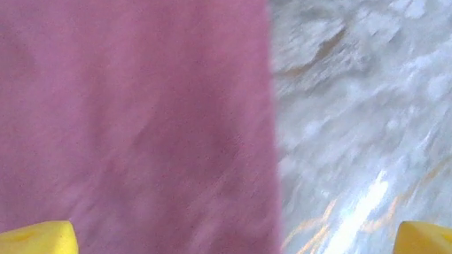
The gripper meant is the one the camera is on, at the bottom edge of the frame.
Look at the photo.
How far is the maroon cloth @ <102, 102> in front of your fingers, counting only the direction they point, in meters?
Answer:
0.055 m more.
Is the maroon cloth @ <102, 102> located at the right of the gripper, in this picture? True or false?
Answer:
false
